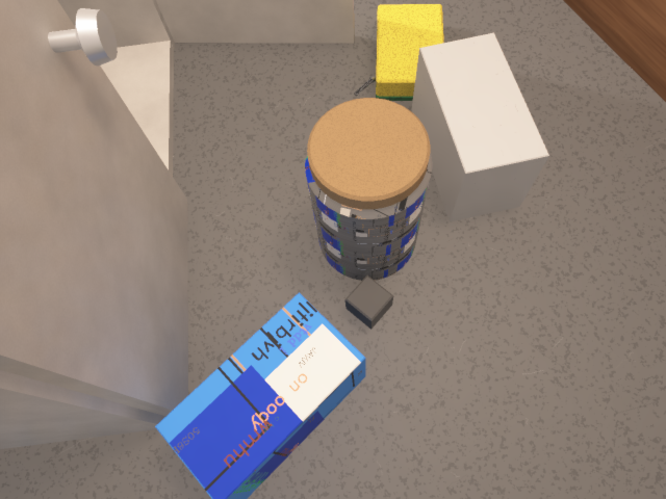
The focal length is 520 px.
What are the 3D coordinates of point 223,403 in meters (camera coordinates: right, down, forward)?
(-0.071, 0.100, 0.336)

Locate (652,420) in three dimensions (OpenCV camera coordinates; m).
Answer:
(0.239, 0.128, 0.388)

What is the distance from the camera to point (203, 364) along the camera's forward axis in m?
0.42

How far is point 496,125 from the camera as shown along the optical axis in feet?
1.31

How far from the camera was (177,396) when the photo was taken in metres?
0.39

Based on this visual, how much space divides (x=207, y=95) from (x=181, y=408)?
1.078 ft

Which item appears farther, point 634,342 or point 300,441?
point 634,342

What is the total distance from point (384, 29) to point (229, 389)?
0.38m

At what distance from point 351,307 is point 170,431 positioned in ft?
0.53

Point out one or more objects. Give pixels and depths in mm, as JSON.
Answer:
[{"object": "box", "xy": [263, 401], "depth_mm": 335}, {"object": "cube", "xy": [368, 301], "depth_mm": 408}, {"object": "jar", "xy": [367, 185], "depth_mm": 318}]

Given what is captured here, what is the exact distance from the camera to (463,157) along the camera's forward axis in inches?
15.39

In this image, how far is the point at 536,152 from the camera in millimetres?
389

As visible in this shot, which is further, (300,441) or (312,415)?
(300,441)

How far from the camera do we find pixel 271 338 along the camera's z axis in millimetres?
352

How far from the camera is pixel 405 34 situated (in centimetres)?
51.3

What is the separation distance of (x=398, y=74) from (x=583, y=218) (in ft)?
0.70

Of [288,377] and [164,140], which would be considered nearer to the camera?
[288,377]

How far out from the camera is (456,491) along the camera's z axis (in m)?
0.38
